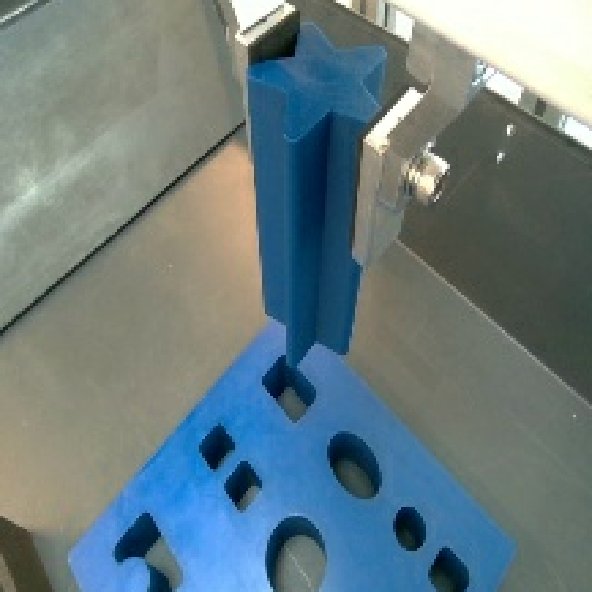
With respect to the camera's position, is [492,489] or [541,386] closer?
[492,489]

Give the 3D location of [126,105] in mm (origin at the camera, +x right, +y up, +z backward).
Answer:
(-203, 172, -504)

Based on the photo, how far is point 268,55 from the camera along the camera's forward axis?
128 mm

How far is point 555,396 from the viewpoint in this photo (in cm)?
38.7

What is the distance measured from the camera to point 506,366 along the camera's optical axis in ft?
1.32

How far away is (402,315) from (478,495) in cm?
14.3

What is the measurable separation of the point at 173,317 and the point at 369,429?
0.23 metres

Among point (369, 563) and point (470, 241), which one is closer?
point (369, 563)

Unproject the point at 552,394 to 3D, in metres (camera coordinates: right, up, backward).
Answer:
(0.235, -0.067, -0.388)

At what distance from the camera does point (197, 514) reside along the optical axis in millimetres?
319

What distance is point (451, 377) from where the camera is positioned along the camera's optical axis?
403mm

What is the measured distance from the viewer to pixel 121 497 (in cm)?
32.7

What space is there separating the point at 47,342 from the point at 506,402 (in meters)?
0.46

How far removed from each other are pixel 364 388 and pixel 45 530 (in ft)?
0.95

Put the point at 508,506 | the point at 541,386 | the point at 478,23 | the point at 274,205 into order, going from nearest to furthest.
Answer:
the point at 478,23, the point at 274,205, the point at 508,506, the point at 541,386

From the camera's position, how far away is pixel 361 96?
0.390 feet

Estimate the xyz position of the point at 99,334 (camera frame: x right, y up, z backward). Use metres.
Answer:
(-0.209, -0.030, -0.453)

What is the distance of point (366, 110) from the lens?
0.12m

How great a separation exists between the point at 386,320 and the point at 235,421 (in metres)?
0.17

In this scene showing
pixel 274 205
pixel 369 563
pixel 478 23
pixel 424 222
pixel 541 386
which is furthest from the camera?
pixel 424 222

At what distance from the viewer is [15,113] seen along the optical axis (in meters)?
0.45

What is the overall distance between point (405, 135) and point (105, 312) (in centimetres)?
43.5
